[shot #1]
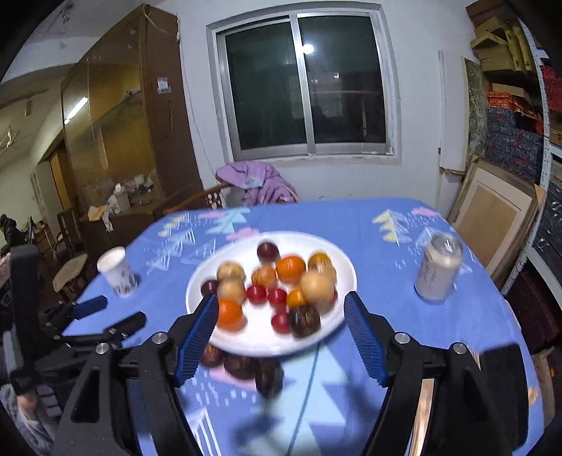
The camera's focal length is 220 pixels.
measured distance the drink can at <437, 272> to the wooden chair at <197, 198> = 118.1 cm
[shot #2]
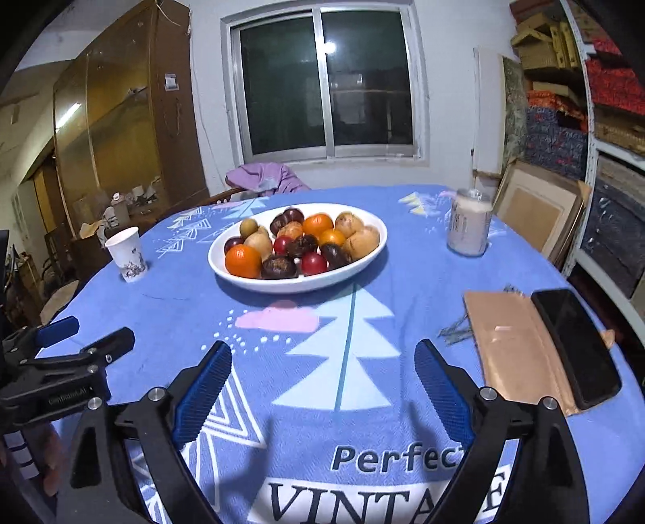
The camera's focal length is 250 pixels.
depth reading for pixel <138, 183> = 120.5 cm
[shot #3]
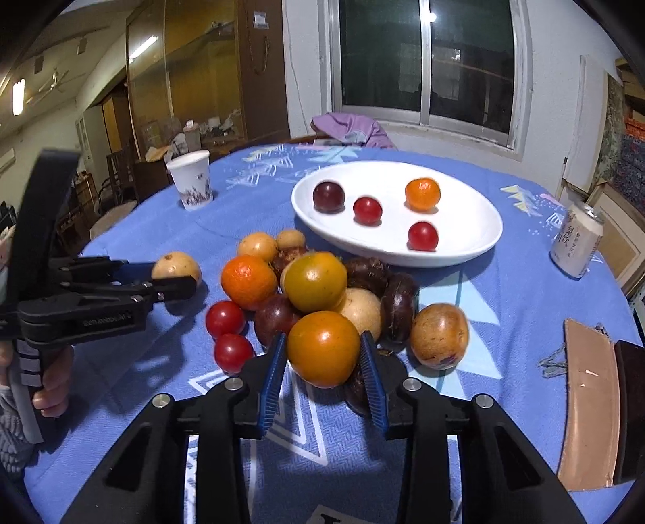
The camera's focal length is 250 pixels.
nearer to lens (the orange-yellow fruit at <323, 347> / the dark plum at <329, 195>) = the orange-yellow fruit
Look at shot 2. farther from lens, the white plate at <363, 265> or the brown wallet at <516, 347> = the white plate
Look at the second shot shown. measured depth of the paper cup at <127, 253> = 32.7 cm
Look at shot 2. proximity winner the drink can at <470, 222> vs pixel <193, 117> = the drink can at <470, 222>
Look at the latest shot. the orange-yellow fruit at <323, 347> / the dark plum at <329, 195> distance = 20.5 cm
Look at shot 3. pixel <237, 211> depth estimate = 33.2 cm
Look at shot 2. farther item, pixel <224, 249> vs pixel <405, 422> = pixel <224, 249>
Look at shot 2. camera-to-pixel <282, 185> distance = 109.8 cm
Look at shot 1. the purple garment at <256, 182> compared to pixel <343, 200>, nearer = pixel <343, 200>
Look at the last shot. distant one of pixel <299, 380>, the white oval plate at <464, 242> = the white oval plate at <464, 242>
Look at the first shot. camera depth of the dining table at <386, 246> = 39.7 cm
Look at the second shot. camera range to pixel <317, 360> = 20.7 cm
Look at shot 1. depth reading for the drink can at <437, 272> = 23.6 cm
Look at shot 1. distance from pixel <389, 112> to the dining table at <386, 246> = 118.4 cm
